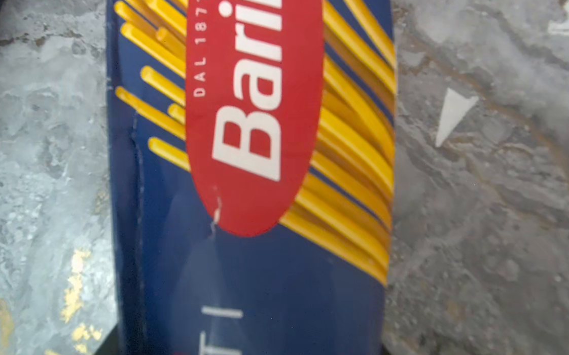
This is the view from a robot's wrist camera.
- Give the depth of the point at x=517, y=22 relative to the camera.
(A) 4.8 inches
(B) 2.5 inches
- A
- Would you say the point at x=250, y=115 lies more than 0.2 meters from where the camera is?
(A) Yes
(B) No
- B
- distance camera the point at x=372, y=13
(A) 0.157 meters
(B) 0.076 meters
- B
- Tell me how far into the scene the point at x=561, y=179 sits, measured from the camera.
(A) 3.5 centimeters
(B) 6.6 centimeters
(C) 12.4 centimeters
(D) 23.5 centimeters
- C
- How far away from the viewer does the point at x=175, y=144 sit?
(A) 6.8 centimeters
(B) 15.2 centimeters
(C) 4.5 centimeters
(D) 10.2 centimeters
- A
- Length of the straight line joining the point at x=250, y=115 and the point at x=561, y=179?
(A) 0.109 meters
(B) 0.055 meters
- A
